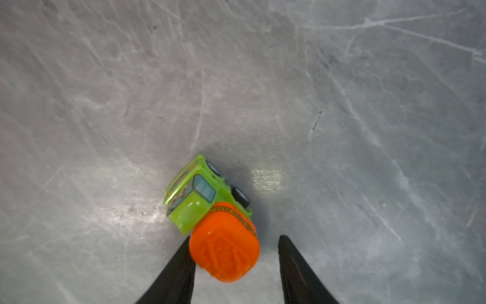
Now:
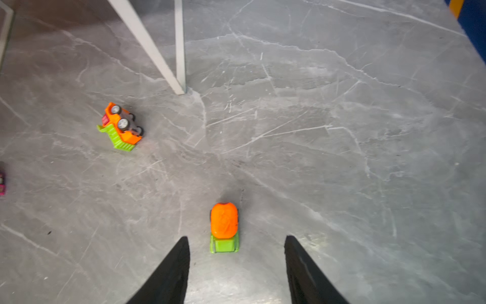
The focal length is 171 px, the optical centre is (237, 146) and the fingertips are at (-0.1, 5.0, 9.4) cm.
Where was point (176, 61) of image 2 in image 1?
out of view
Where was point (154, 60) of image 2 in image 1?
out of view
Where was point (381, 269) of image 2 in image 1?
[438, 256]
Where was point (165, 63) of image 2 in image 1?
out of view
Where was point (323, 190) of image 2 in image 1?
[425, 150]
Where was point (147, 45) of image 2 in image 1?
out of view
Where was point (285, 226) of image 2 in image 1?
[361, 186]
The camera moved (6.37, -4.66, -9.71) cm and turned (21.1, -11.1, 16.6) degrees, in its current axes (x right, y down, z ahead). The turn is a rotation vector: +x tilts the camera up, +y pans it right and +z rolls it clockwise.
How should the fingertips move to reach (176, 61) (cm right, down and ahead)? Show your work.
In image 1: out of view, so can't triangulate
Estimated depth ≈ 24.5 cm
Right of the camera ≈ -8.7 cm
Down from the camera ≈ -11.4 cm
From the fingertips = (right, down, depth) - fingertips = (-8.7, -11.4, 24.5) - (-0.1, 5.0, 9.4) = (-8.6, -16.4, 15.1) cm
Between the fingers? no
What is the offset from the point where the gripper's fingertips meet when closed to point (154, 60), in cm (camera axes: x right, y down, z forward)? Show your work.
In image 1: out of view, so can't triangulate
Estimated depth ≈ 16.8 cm
Right of the camera ≈ -8.1 cm
Down from the camera ≈ -8.0 cm
From the fingertips = (right, down, depth) - fingertips = (-8.1, -8.0, 16.8) - (-0.1, 5.0, 9.4) = (-8.0, -13.0, 7.4) cm
Between the fingers? no
